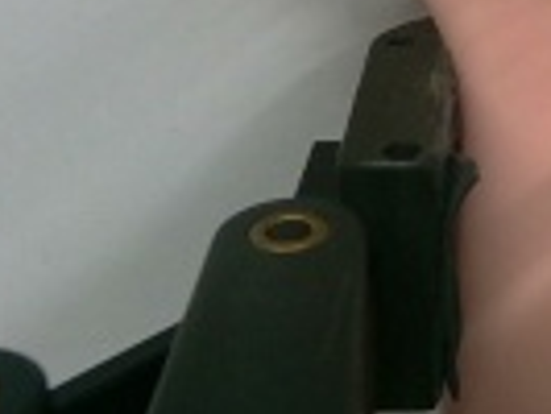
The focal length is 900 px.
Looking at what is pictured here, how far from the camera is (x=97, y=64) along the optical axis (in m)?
0.121

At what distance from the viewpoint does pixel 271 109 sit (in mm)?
115

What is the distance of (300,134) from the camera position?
11.4 centimetres

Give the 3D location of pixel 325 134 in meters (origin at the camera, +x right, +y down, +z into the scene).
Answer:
(0.006, -0.009, 0.113)

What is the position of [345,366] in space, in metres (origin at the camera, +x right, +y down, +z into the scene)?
(0.005, 0.011, 0.063)

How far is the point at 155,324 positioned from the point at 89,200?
0.018m

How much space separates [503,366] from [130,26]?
64 millimetres

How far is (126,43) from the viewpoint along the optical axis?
0.120m

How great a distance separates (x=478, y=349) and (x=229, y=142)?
43 millimetres

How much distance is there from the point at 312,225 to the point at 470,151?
0.072 feet

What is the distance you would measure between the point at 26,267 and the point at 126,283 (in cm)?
1.3

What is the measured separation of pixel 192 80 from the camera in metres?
0.117

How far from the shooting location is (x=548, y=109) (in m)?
0.087

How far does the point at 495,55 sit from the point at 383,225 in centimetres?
2.3

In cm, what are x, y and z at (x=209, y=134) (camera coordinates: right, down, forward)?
(-0.8, -0.9, 11.7)

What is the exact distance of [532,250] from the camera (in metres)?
0.088

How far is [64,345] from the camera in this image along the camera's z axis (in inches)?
4.73

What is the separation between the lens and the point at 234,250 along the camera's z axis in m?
0.076
